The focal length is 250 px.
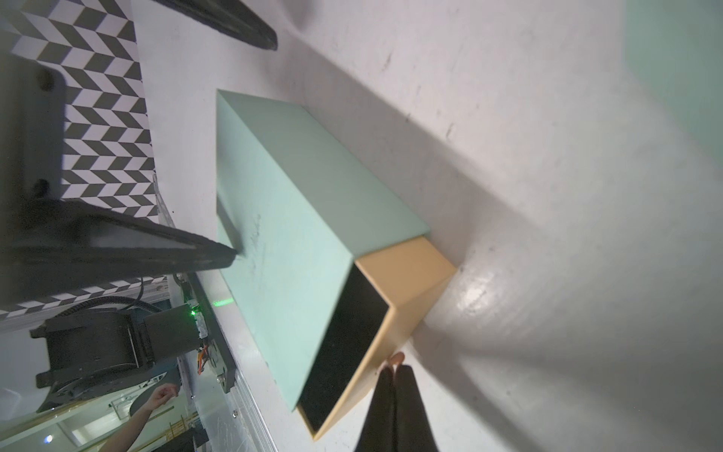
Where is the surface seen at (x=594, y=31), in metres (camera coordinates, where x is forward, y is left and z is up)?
(0.050, -0.045, 0.037)

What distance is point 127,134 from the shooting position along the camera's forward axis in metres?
0.465

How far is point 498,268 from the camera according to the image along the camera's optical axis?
0.072 meters

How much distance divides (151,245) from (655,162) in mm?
157

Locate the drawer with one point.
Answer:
[411,269]

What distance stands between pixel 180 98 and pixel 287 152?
255 millimetres

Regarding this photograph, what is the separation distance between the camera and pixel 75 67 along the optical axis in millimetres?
378

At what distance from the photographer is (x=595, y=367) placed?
61 mm

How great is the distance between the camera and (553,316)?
6.5 centimetres

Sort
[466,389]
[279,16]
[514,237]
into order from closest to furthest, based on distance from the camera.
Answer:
[514,237] < [466,389] < [279,16]

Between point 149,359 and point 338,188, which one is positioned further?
point 149,359

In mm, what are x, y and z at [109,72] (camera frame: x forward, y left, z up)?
(400, 409, 234)

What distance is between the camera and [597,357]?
0.199 ft

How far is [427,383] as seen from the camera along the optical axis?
0.334 feet

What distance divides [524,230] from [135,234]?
5.59 inches

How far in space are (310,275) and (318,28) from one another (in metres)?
0.093

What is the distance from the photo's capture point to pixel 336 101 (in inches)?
4.09

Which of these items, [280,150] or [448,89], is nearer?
[448,89]
